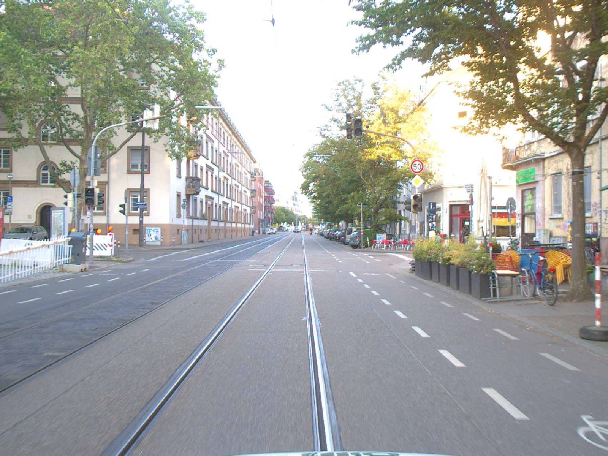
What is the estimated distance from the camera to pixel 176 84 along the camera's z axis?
136ft

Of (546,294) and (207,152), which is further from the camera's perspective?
(207,152)

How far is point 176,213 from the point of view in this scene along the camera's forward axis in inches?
1964

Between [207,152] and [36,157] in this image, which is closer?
[36,157]

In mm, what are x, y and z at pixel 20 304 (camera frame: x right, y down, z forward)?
(-5266, 1354, 11543)

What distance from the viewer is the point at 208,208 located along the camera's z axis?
223ft

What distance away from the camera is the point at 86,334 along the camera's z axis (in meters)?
8.36

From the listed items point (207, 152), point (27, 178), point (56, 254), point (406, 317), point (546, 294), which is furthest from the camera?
point (207, 152)

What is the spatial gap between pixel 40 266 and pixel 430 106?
115 ft

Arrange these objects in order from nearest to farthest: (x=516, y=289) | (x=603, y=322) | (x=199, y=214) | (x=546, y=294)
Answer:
(x=603, y=322), (x=546, y=294), (x=516, y=289), (x=199, y=214)

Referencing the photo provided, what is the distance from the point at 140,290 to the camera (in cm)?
1372

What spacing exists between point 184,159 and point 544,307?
147 ft

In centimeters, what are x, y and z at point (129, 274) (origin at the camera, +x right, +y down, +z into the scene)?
(-527, 135, 1866)

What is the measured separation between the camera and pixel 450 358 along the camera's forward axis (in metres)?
7.00

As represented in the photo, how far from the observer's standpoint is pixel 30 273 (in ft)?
64.1

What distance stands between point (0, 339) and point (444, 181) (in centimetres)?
4099

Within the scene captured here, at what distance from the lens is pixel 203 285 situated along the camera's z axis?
49.6 feet

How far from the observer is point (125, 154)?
4869cm

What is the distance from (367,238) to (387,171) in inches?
217

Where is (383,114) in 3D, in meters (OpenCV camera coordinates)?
(6.58, -8.91, 50.46)

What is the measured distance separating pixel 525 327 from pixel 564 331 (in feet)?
1.89

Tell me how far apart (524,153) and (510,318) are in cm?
1975
